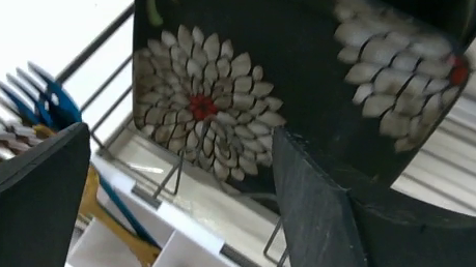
How far would my fingertips travel in a straight line to get to the blue fork near (51, 108)?
Answer: I'd put it at 8.9 centimeters.
